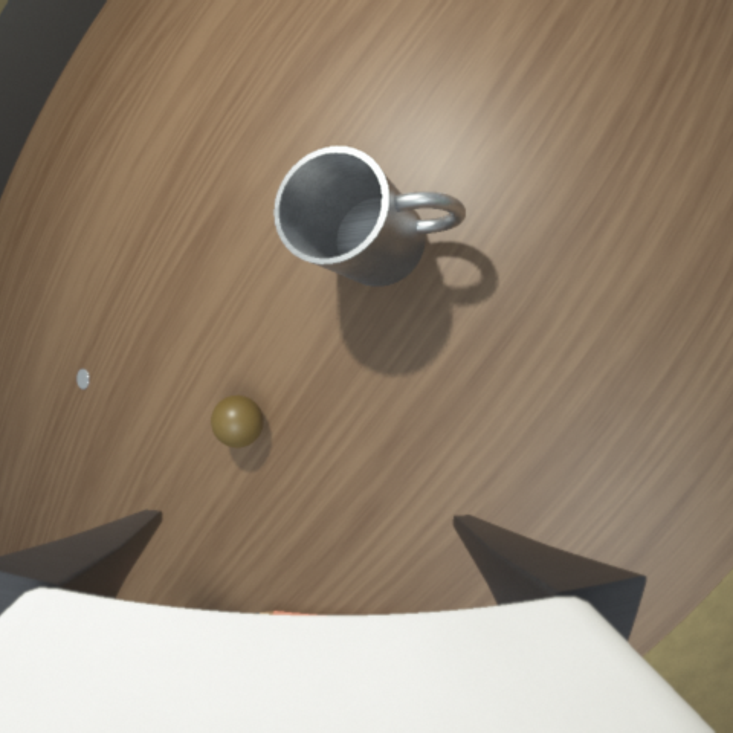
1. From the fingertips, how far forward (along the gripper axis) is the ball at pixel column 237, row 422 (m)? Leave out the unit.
0.191
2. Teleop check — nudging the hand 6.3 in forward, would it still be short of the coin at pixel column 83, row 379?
Yes
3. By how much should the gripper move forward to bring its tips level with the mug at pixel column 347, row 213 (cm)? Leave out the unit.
19.6
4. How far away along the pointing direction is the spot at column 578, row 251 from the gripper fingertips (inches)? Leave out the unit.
4.9
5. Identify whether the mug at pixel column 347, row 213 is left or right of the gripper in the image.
right
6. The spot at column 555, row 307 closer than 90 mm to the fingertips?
No
